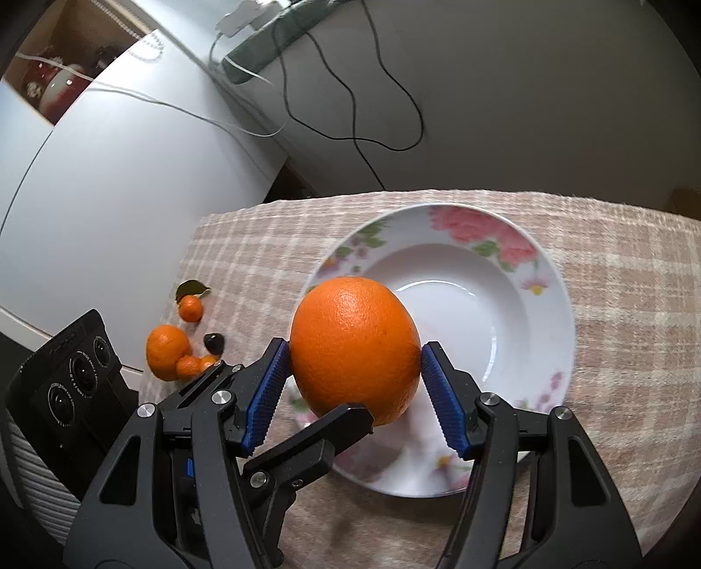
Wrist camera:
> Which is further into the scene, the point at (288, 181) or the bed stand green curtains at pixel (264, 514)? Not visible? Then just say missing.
missing
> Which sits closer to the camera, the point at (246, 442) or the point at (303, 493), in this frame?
The nearer one is the point at (246, 442).
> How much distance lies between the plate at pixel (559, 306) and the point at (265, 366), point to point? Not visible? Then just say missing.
It's about 0.138 m.
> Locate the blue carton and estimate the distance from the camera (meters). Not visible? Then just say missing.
missing
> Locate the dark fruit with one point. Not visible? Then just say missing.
(215, 343)
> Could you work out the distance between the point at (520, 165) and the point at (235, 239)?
Roughly 0.529 m in a straight line.
